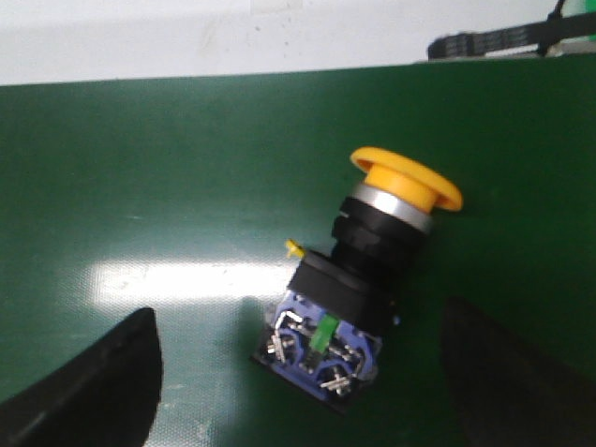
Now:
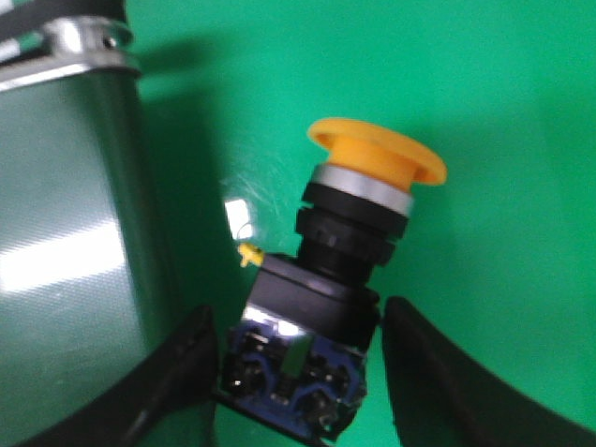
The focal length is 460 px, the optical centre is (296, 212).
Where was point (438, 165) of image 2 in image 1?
moved
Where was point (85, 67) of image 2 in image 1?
out of view
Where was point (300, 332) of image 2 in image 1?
moved
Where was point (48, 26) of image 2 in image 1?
out of view
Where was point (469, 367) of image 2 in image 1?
on the gripper
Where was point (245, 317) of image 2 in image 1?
on the gripper
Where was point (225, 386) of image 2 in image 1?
on the gripper
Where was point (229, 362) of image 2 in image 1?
on the gripper
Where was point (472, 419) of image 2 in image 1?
on the gripper
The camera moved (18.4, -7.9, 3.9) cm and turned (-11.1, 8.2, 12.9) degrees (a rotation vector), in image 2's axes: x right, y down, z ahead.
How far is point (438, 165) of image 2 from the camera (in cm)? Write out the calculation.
In image 1: it moved, so can't triangulate
Depth by eye ≈ 11.6 cm
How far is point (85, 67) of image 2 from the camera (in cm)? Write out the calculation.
In image 1: out of view, so can't triangulate
Depth by eye ≈ 13.5 cm
